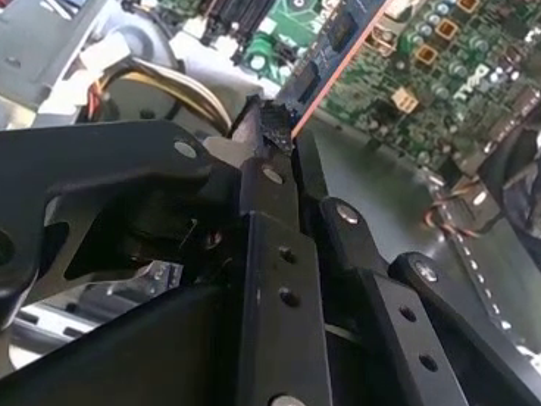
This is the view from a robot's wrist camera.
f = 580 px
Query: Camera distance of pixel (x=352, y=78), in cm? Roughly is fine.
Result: 36
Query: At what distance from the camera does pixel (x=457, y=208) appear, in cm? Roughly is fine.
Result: 37
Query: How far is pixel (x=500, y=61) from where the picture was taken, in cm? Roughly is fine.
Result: 36
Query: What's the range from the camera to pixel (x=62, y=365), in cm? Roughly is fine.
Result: 6
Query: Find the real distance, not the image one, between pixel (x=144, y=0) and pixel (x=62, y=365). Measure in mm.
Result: 293
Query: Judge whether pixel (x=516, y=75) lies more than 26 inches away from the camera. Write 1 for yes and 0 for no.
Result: 0
